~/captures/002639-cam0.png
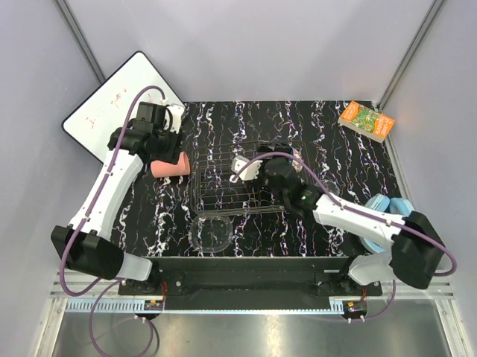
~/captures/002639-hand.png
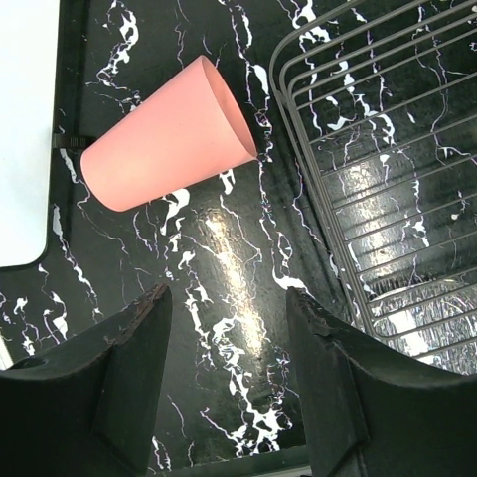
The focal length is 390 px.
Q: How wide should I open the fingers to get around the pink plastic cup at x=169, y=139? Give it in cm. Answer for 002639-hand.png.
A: 7.2 centimeters.
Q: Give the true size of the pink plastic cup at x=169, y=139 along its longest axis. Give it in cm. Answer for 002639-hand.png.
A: 14.6 centimeters.
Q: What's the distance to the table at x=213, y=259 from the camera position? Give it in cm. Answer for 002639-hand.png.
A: 37.7 centimeters.
